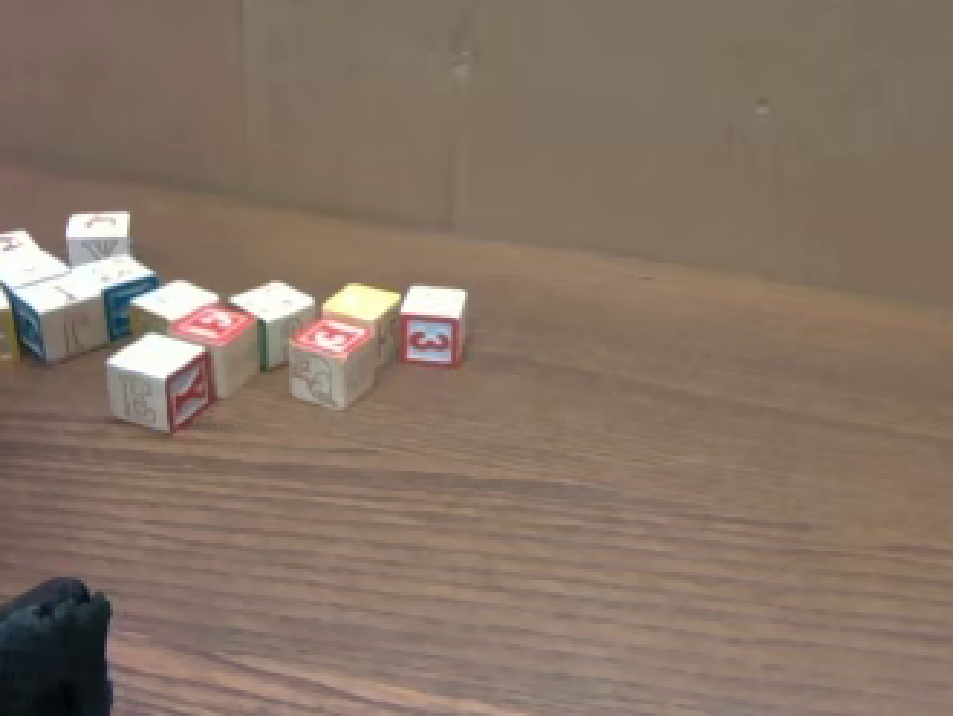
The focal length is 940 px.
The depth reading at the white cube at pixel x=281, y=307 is forty-six centimetres.
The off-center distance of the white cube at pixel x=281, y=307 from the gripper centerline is sixteen centimetres left.
